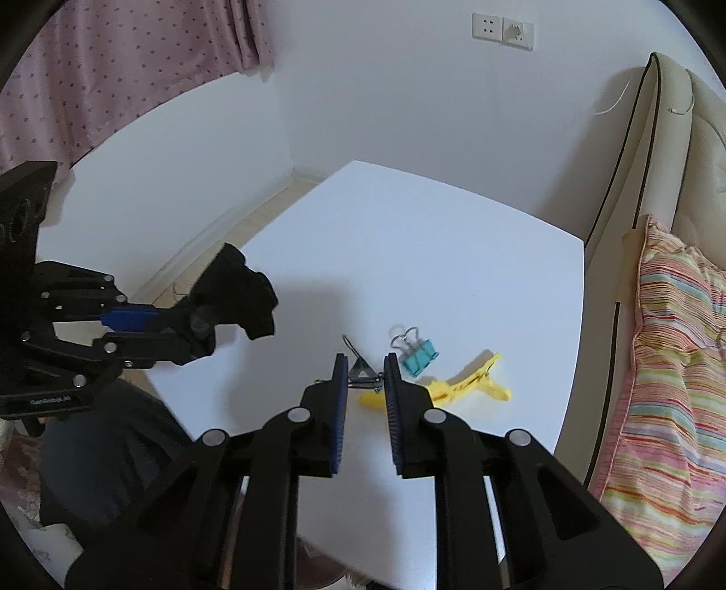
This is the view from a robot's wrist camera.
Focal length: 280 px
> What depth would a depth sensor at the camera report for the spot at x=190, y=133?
about 75.0 centimetres
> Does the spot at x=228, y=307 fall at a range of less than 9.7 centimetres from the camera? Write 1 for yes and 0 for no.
0
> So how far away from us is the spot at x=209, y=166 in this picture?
about 89.4 centimetres
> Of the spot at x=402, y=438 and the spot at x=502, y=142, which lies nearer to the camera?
the spot at x=402, y=438
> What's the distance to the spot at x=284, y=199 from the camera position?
about 120.9 centimetres
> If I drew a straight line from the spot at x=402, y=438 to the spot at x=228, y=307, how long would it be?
about 10.7 centimetres
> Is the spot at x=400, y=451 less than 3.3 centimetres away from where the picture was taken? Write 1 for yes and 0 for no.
0
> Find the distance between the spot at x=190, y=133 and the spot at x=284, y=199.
about 55.0 centimetres
